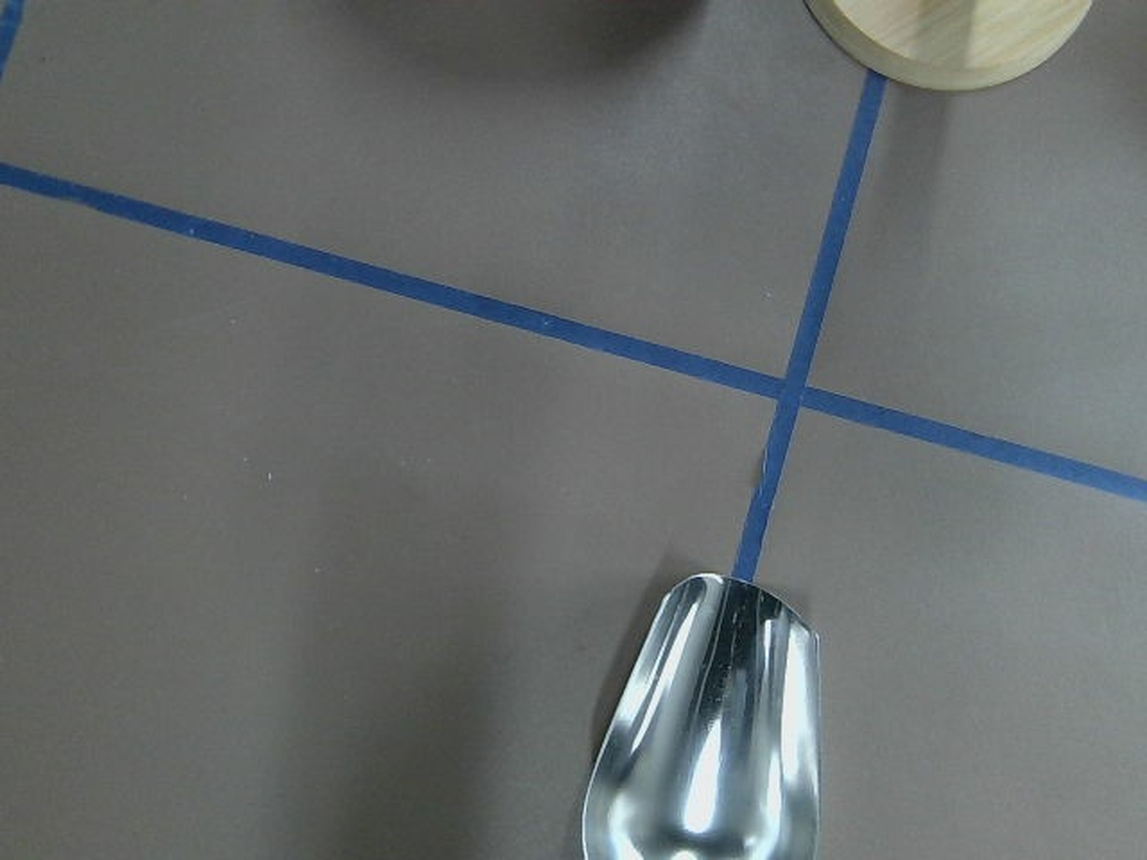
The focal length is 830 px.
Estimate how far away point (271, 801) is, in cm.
36.9
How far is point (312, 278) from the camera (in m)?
0.383
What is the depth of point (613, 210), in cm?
38.8
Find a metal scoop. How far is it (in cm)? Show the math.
Pixel: (707, 771)
Endpoints: (615, 716), (818, 716)
Size in pixels = 818 - 615 = 203 px
Physical size: about 8.9 cm
Depth = focal length * physical size / size in pixels = 830 * 8.9 / 203 = 36.4 cm
